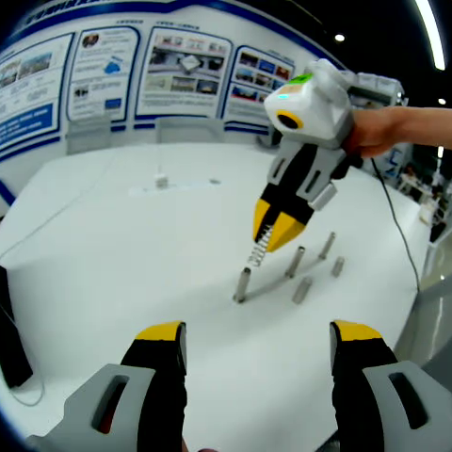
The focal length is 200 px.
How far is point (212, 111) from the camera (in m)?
1.992
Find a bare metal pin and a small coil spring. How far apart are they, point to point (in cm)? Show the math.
Bare metal pin: at (300, 250), depth ≈ 28.8 cm
Small coil spring: at (258, 251), depth ≈ 22.5 cm
Offset across the image ≈ 6.4 cm
Depth offset = 28.8 - 22.5 = 6.3 cm
Total distance = sqrt(offset across the image^2 + depth offset^2) = sqrt(6.4^2 + 6.3^2) = 9.0 cm
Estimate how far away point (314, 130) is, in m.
0.159
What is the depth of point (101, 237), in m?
0.283
